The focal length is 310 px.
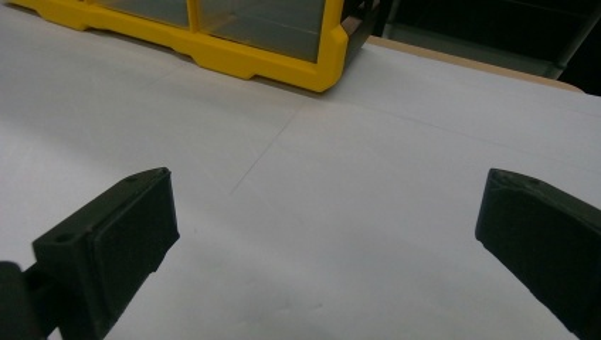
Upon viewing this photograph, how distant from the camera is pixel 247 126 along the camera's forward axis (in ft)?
0.72

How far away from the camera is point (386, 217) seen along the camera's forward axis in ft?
0.56

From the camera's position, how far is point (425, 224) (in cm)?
16.9

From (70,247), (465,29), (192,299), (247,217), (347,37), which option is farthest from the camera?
(465,29)

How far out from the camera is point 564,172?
215mm

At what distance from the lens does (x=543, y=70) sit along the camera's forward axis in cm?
120.5

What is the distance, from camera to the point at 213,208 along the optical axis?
6.42 inches

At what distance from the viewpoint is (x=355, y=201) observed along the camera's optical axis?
177 mm

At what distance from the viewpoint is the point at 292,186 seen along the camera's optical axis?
18.1 centimetres

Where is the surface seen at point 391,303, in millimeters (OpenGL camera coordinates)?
(40, -59, -134)

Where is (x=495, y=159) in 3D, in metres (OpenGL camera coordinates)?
(0.140, 0.007, -0.219)

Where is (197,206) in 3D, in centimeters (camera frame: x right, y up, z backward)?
(-5.4, -1.9, -16.4)

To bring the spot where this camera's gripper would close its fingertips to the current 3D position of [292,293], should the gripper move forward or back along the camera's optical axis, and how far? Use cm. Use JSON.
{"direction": "forward", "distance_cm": 2.1}

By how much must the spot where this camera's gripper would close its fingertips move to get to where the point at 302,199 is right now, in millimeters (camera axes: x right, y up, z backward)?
(-7, -10, -62)

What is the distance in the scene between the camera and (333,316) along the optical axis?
128 millimetres

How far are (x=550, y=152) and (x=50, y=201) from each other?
32.8 centimetres

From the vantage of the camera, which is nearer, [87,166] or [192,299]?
[192,299]

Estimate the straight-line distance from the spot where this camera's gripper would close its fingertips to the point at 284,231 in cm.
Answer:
5.4

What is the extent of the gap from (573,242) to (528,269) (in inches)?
0.55

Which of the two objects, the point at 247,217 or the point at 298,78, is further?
the point at 298,78

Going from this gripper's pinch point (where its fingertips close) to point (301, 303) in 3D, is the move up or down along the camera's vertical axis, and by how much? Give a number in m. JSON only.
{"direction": "down", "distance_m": 0.050}

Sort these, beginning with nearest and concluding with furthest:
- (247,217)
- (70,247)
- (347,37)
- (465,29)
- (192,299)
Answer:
(70,247) → (192,299) → (247,217) → (347,37) → (465,29)

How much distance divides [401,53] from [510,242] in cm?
32.0

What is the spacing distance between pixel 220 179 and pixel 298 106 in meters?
0.10

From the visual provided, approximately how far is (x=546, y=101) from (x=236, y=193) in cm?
31.1

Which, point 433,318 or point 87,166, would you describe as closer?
point 433,318

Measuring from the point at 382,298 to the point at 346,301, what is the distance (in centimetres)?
1.6
